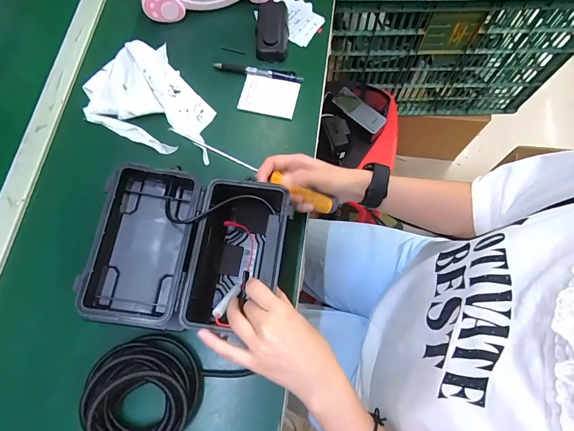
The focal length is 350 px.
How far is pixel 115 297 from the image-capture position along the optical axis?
397mm

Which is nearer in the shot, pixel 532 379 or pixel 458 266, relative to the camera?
pixel 532 379

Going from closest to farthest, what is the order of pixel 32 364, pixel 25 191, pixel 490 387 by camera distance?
pixel 490 387 < pixel 32 364 < pixel 25 191

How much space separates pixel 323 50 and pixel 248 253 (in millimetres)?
349

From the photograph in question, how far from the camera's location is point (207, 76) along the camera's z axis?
552 millimetres

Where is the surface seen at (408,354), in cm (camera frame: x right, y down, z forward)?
(14.0, 16.1, 40.3)

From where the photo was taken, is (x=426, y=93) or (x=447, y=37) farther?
(x=426, y=93)

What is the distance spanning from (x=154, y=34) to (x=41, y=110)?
215 mm

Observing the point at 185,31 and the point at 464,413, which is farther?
the point at 185,31

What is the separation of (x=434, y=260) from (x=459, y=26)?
0.558 metres

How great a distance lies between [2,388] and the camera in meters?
0.429

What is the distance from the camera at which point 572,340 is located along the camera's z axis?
0.191m

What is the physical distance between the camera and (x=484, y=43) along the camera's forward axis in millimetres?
769

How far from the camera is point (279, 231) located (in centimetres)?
40.1

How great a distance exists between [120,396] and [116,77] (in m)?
0.456

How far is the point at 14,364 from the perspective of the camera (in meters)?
0.444

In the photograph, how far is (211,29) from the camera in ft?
1.899

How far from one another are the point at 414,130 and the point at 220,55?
2.311 feet

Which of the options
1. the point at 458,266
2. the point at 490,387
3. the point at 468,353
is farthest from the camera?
the point at 458,266

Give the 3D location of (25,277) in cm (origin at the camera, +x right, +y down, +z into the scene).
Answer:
(-35.9, 8.5, 47.8)

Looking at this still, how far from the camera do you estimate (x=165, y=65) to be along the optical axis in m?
0.545

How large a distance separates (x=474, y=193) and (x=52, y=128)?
60.7cm

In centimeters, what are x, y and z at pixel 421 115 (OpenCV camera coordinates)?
(39.1, -29.1, 100.9)
